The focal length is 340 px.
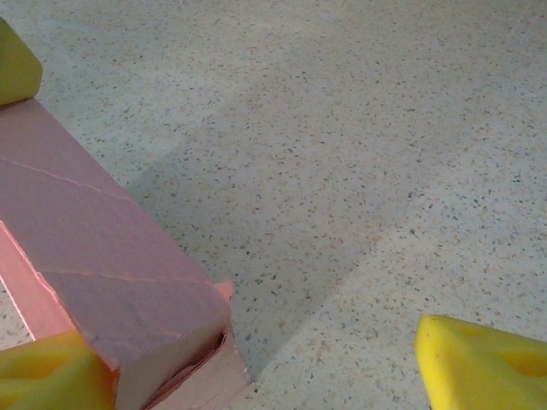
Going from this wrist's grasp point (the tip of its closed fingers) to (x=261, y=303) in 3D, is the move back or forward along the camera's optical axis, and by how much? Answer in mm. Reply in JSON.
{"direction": "forward", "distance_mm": 110}

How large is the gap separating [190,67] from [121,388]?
0.323 meters

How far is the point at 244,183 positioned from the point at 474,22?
0.348 m

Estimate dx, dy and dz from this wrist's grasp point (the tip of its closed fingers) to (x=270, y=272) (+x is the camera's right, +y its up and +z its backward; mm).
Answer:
(-4, -7, -121)

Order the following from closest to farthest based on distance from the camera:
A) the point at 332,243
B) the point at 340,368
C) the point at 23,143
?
the point at 23,143 → the point at 340,368 → the point at 332,243

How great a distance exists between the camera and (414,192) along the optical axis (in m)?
0.250

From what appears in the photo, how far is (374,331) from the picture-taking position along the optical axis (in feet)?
0.636

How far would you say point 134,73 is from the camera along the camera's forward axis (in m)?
0.331

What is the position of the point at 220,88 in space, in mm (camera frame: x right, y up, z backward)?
(-52, 114, -318)

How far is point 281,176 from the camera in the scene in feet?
0.847

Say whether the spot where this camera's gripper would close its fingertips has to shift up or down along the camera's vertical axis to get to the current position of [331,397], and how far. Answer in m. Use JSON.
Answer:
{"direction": "down", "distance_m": 0.065}

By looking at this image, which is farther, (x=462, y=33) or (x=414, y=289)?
(x=462, y=33)

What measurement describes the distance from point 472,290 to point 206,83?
281mm

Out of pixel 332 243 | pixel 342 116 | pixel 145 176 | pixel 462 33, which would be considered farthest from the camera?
pixel 462 33

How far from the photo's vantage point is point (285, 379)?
18.0cm

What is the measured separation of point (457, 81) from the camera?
324mm

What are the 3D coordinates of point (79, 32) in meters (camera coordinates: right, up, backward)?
(-0.220, 0.199, -0.374)

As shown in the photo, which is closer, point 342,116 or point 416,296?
point 416,296

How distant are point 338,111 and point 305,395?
0.227 meters

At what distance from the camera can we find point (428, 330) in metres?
0.087

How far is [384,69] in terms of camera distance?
33.5 centimetres

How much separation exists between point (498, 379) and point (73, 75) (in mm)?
397

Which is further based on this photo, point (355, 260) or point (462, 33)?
point (462, 33)

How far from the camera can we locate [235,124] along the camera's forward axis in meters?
0.290

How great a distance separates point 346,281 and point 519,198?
5.95 inches

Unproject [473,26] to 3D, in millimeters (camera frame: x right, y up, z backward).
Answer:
(227, 208, -380)

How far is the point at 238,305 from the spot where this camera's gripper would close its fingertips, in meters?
0.115
